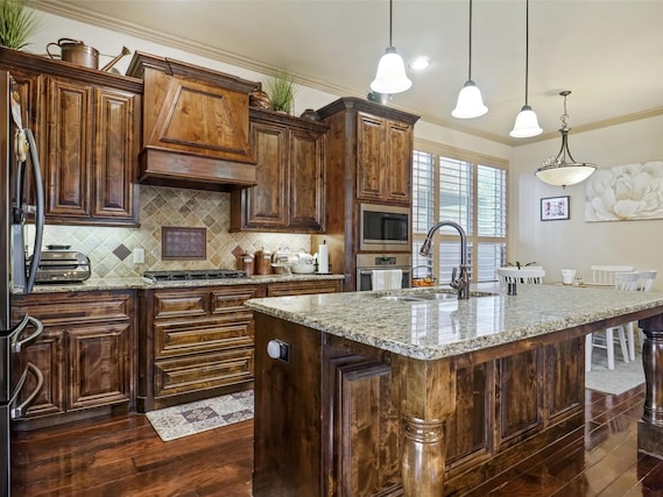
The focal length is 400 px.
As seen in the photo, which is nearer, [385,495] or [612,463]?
[385,495]

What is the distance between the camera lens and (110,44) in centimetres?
317

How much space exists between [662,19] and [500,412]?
3330 millimetres

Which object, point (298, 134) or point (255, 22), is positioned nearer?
point (255, 22)

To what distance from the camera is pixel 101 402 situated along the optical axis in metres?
2.62

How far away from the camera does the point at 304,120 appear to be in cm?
384

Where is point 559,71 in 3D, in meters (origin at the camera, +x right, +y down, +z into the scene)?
(2.28, -1.76, 3.97)

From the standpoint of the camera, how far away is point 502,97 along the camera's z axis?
466 centimetres

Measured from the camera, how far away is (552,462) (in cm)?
212

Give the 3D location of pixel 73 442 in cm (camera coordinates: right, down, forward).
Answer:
(-151, 114, 234)

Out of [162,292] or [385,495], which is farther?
[162,292]

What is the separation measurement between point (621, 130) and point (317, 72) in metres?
4.20

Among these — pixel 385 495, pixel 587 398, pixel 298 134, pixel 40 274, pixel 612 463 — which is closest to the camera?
pixel 385 495

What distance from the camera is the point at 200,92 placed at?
3.09 metres

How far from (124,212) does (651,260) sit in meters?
5.95

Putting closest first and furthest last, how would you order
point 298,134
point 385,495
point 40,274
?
point 385,495
point 40,274
point 298,134

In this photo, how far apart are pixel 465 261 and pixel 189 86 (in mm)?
2413

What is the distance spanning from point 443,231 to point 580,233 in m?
2.01

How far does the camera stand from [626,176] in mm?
5201

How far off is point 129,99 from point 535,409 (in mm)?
3368

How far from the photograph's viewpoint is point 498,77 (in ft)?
13.6

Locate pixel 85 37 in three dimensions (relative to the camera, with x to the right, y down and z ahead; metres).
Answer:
(-1.90, -1.63, 3.07)

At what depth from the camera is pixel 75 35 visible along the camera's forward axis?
3020 mm
